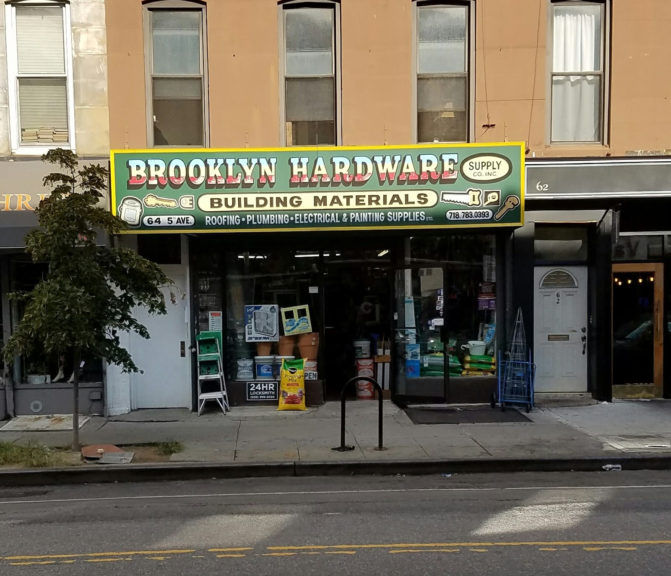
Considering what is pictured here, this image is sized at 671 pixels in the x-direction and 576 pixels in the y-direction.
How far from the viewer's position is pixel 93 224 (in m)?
7.53

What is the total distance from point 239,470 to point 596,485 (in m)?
4.00

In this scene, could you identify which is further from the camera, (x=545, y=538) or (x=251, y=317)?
(x=251, y=317)

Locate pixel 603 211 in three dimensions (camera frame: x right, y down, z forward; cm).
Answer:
(446, -128, 1027)

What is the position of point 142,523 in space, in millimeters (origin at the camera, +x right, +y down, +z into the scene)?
(-1747, 2139, 5590)

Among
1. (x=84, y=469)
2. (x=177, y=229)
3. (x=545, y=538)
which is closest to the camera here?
(x=545, y=538)

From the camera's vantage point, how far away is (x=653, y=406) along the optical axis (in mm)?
10188

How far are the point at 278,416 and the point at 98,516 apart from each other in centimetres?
419

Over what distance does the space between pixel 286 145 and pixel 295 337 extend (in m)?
3.26

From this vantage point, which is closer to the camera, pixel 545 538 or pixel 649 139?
pixel 545 538

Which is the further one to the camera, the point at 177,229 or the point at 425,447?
the point at 177,229

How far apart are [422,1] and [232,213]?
465 centimetres

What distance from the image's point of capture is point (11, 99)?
9914 mm

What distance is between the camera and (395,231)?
9930 millimetres

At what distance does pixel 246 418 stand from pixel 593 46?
27.3ft

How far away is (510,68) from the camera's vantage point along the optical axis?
997 centimetres

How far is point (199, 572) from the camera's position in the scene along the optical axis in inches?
177

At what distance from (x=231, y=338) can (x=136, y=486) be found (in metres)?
4.00

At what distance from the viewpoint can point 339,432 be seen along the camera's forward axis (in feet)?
28.7

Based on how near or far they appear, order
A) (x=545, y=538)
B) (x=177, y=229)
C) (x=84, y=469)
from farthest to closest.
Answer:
(x=177, y=229)
(x=84, y=469)
(x=545, y=538)

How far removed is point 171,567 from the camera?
4.60 m

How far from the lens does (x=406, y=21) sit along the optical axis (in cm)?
995

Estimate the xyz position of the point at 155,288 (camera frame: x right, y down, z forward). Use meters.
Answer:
(-2.26, 0.00, 7.75)
